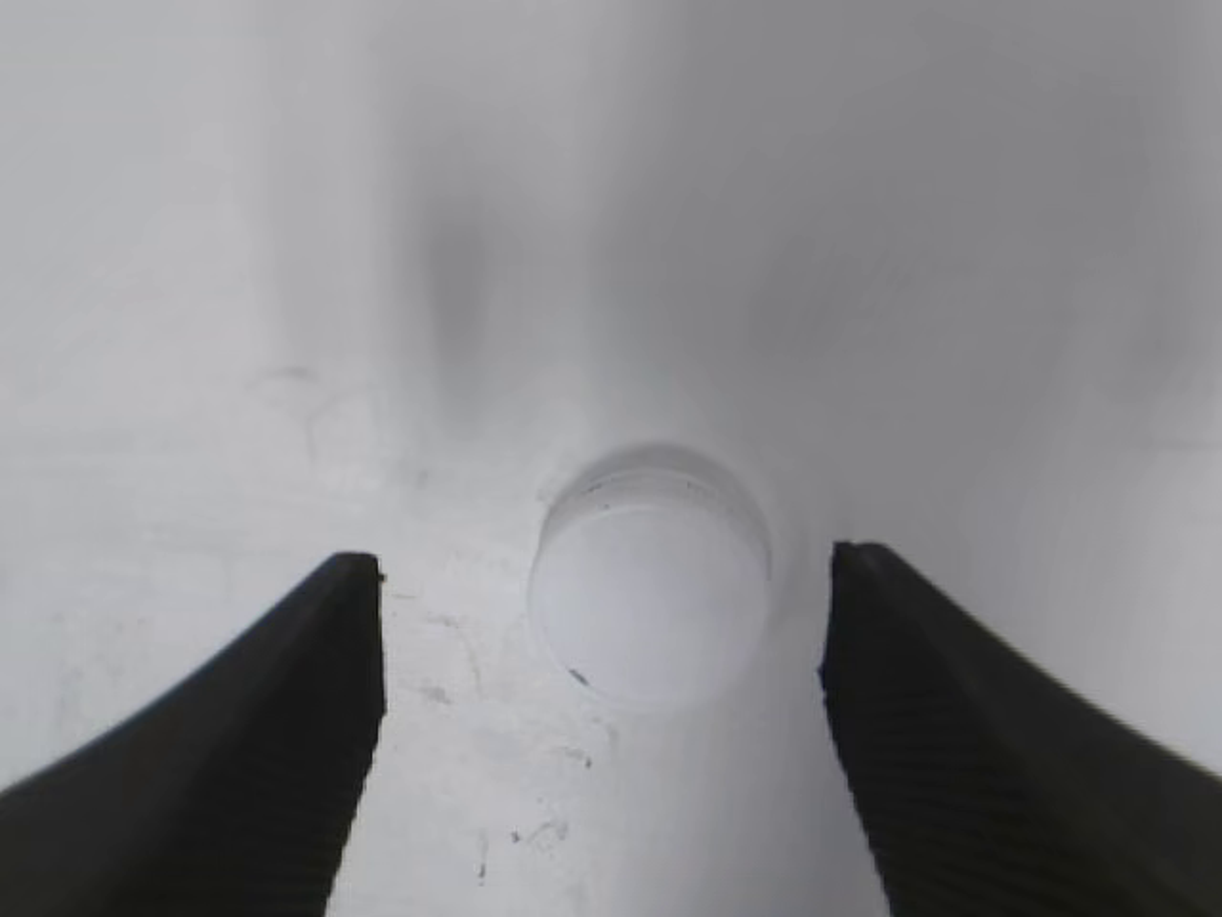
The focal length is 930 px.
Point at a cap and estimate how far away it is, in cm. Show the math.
Position in the image: (650, 570)
Edge pixels: (623, 707), (684, 449)
Apparent size = √((684 − 623)² + (707 − 449)²) = 265 px
Physical size ≈ 4.7 cm
Depth = focal length × physical size / apparent size = 930 × 4.7 / 265 = 16.5 cm
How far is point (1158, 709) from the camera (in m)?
0.157
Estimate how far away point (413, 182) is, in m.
0.140
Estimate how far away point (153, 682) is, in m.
0.174
